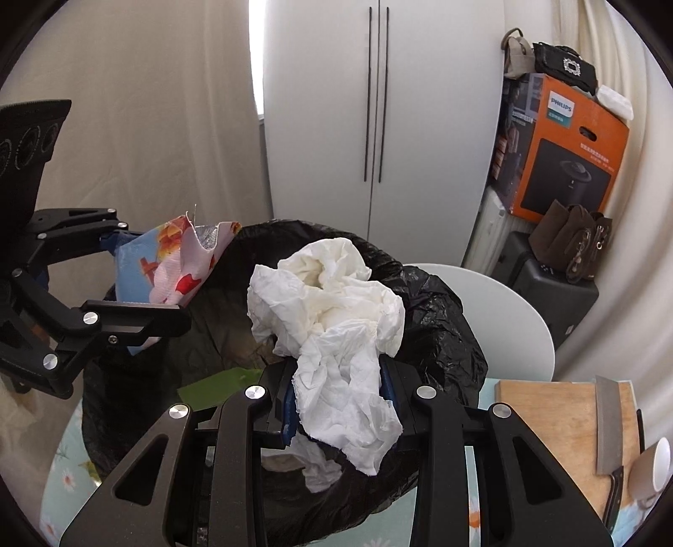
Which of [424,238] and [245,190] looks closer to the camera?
[245,190]

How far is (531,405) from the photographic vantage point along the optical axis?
0.237 meters

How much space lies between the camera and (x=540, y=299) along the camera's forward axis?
2.074 feet

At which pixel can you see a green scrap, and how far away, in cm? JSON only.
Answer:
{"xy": [215, 385], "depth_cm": 24.3}

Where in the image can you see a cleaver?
[610, 421]

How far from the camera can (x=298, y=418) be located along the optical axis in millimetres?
80

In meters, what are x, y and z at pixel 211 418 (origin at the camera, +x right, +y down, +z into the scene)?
(-0.042, 0.047, 0.072)

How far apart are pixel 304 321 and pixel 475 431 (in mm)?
72

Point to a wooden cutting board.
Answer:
(547, 408)

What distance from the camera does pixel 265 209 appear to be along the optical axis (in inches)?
48.84

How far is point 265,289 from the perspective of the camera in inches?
3.85

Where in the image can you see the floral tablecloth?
(67, 476)

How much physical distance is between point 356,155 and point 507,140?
2.112ft

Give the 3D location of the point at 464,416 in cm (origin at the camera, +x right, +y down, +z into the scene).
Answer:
(4.2, 4.4, 6.8)

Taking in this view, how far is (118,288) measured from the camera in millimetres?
112

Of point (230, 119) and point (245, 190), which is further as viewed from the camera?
point (245, 190)

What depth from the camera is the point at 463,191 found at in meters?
0.979

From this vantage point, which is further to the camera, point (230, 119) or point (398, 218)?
point (398, 218)

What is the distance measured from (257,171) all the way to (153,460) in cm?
119.7

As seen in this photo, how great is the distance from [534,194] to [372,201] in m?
0.701

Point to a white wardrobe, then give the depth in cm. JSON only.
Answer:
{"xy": [379, 105], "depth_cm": 84.0}

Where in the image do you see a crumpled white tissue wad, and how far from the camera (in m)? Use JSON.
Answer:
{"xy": [337, 333], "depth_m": 0.094}

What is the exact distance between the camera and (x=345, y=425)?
7.7cm
